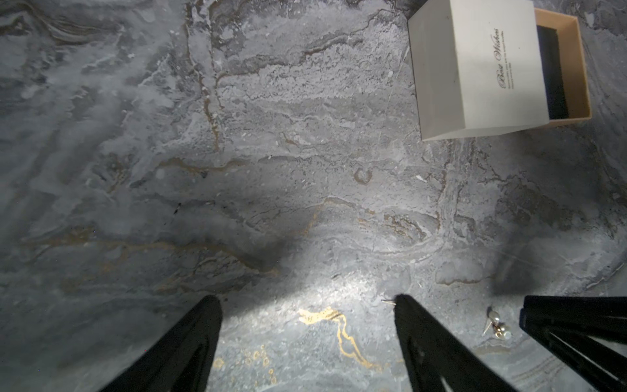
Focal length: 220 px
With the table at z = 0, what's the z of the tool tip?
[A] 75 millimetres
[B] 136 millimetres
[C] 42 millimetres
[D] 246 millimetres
[C] 42 millimetres

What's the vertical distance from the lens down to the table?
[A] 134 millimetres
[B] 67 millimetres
[A] 134 millimetres

